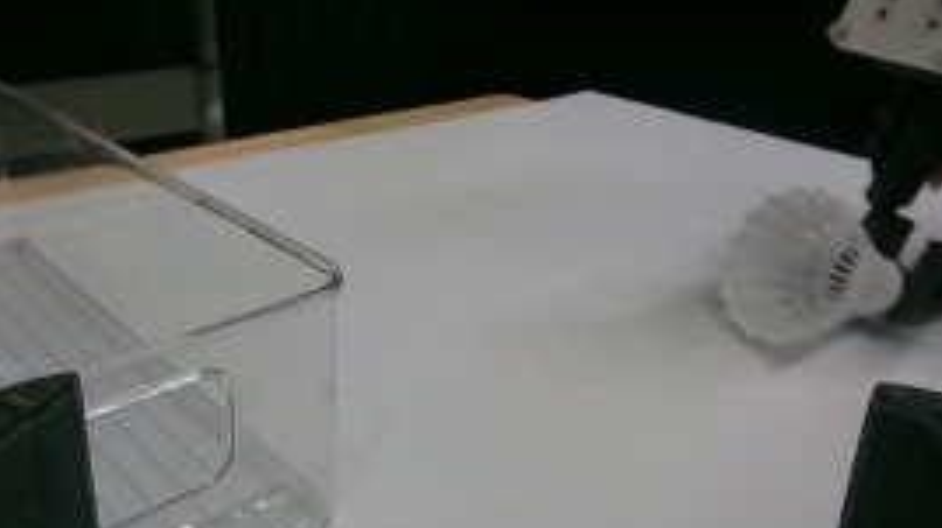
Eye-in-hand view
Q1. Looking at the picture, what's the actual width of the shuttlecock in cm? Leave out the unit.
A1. 6.6

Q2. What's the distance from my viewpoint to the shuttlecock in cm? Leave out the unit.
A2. 33.0

